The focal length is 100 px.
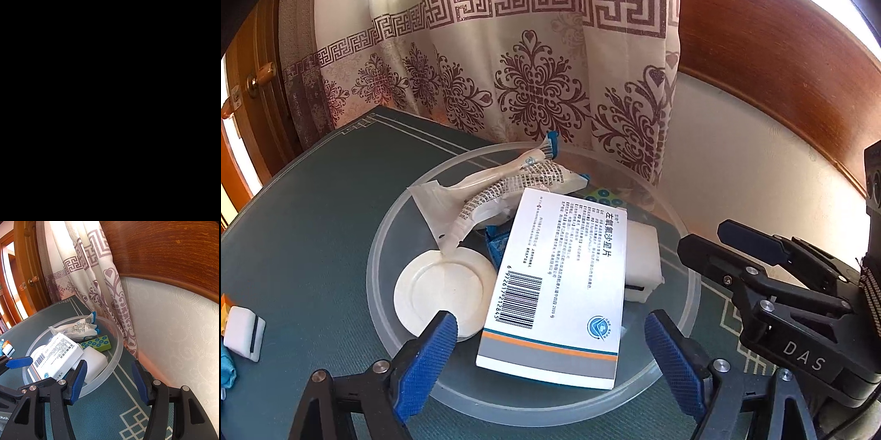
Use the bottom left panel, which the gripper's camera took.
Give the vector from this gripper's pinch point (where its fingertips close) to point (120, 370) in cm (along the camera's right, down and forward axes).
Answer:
(1.8, 2.5, 3.8)

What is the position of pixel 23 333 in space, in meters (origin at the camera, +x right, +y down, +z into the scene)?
(-0.405, 0.006, 0.367)

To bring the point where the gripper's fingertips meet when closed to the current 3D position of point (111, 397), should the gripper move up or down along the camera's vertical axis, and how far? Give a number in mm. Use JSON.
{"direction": "down", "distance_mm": 57}

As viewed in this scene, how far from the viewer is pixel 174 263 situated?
0.058 metres

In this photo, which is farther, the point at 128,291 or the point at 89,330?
the point at 89,330

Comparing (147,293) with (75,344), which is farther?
(75,344)

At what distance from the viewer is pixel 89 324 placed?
23.1 centimetres

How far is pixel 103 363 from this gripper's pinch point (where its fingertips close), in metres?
0.033

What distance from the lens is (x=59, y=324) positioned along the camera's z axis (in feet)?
0.889

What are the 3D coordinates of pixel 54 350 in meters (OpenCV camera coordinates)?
(-0.090, 0.033, 0.153)

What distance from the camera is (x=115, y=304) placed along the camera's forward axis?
0.531 feet

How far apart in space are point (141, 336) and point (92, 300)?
215 millimetres

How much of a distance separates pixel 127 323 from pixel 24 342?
38.4 cm

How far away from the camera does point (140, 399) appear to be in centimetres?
11.9

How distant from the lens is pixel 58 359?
14.1 centimetres

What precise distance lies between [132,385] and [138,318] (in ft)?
0.360

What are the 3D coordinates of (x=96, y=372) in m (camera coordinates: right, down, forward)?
(-0.020, 0.065, 0.149)

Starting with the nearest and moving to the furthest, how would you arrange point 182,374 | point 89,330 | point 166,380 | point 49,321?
1. point 182,374
2. point 166,380
3. point 89,330
4. point 49,321

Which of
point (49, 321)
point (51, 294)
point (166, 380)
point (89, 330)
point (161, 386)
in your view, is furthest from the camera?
point (51, 294)

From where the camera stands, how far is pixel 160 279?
0.267ft

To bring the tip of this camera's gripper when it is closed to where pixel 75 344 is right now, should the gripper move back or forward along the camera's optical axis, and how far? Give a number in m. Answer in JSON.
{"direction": "forward", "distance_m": 0.027}

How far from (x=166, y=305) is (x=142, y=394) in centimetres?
9.4

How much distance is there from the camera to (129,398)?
0.124 m

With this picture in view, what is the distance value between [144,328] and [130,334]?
0.034m

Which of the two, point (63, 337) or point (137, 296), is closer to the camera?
point (137, 296)

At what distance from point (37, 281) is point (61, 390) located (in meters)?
0.825

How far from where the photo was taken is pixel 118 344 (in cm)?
16.9
